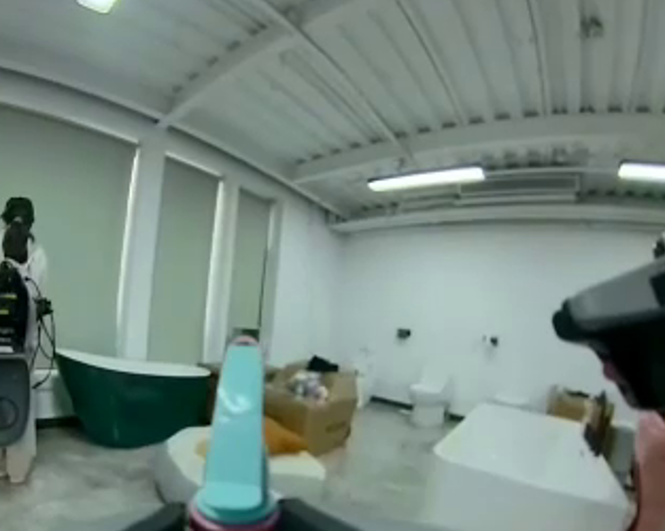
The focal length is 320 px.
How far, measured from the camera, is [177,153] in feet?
10.993

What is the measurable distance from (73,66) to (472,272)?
5137 millimetres

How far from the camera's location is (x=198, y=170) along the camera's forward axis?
3711mm

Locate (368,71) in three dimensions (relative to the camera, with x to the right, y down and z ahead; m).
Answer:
(0.398, -1.727, 2.889)

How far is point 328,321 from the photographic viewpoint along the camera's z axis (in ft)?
16.937

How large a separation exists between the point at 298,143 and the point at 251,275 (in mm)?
1721

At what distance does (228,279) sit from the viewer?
378.1 centimetres

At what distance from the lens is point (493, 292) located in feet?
14.684

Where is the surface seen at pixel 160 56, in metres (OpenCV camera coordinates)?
(-1.317, -1.923, 2.408)

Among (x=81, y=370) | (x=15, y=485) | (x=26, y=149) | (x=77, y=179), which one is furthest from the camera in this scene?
(x=77, y=179)

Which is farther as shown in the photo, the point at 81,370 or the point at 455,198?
the point at 455,198

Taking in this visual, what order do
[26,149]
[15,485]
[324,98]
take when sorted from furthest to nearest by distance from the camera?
[324,98], [26,149], [15,485]

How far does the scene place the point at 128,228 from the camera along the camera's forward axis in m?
2.865

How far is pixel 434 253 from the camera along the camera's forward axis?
488.5 cm

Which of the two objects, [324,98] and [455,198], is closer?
[324,98]

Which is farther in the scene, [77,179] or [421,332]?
[421,332]

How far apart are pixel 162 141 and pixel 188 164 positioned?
440mm

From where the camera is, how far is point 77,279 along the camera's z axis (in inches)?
94.16

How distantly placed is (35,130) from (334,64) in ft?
8.852

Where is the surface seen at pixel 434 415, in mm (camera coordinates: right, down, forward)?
(1294, 1694, 3675)

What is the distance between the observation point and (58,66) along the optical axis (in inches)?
79.44

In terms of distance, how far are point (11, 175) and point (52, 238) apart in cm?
69.0

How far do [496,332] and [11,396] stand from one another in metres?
4.949
